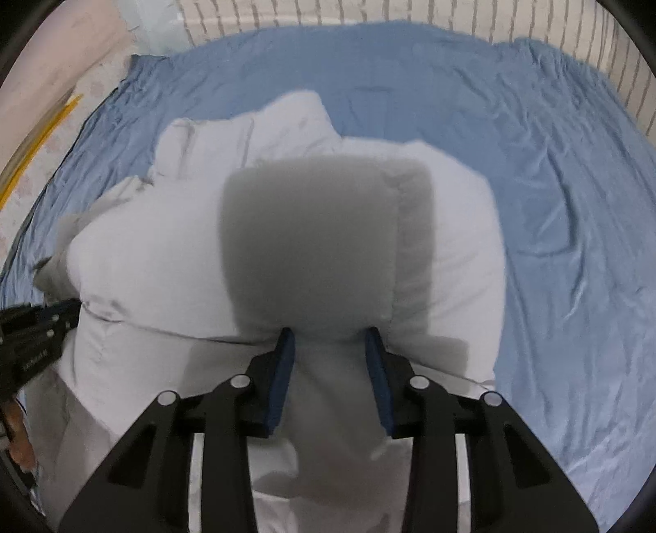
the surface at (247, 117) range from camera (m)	0.181
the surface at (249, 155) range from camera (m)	0.170
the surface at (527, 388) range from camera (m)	0.129
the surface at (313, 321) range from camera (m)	0.115
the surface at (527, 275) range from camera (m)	0.165
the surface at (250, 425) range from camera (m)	0.061
